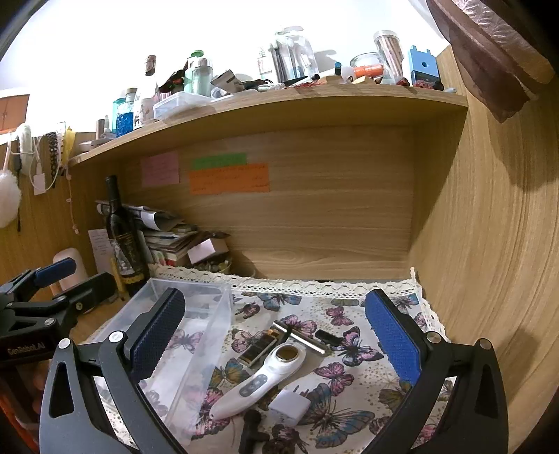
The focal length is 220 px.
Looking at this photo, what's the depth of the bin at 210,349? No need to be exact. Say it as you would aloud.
Twenty-five centimetres.
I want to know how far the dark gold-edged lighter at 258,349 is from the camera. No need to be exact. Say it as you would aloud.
Twenty-eight centimetres.
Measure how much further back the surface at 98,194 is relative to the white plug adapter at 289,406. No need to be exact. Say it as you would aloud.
Twenty-eight centimetres.
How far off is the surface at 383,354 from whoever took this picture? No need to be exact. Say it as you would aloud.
Twenty-five centimetres.
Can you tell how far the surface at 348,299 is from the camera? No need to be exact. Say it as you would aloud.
Thirty-nine centimetres.
